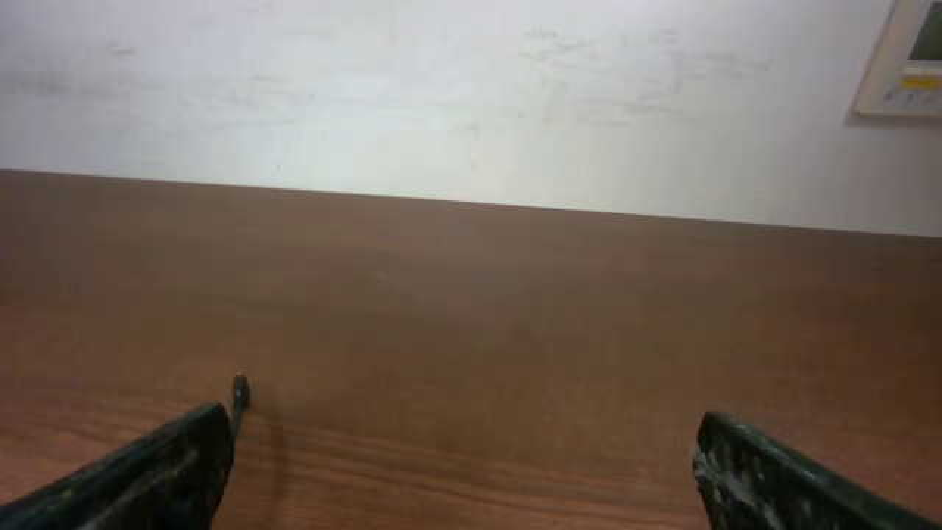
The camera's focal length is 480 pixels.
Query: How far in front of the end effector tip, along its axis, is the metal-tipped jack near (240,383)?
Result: Around 19.7 centimeters to go.
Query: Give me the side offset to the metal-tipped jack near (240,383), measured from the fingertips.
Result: About 16.1 centimeters left.
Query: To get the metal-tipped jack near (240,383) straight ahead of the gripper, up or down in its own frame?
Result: It's down in the gripper's frame.
